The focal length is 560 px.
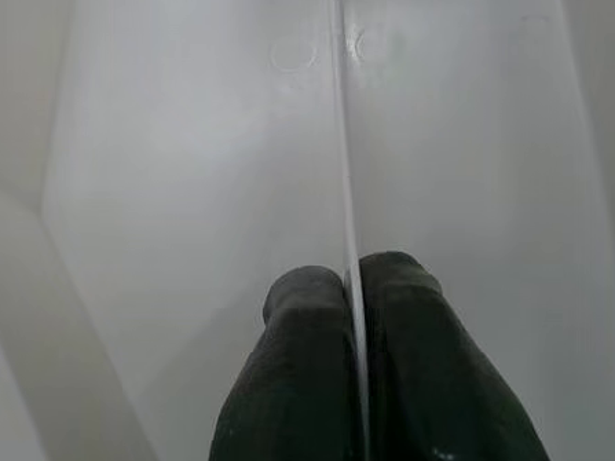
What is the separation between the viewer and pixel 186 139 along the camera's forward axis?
0.445 feet

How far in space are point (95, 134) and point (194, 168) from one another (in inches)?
1.17

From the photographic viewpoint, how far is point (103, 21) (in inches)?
6.12

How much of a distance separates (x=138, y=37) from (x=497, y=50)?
0.304 ft

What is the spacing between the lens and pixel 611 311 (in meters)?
0.111

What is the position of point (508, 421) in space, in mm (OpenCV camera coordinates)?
(22, 21, 60)

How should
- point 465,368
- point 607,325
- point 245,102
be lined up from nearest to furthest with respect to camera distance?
point 465,368
point 607,325
point 245,102

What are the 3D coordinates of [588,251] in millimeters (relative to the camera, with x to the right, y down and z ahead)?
(58, 4, 116)

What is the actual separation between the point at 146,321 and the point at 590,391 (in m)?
0.090

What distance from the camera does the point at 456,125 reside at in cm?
13.1

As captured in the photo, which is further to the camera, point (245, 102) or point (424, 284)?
point (245, 102)

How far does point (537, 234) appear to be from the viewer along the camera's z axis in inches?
4.65

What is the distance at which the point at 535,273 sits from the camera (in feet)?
0.376

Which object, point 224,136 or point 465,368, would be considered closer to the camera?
point 465,368

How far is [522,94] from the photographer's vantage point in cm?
13.2

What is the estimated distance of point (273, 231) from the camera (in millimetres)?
123

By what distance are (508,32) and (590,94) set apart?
0.026 meters
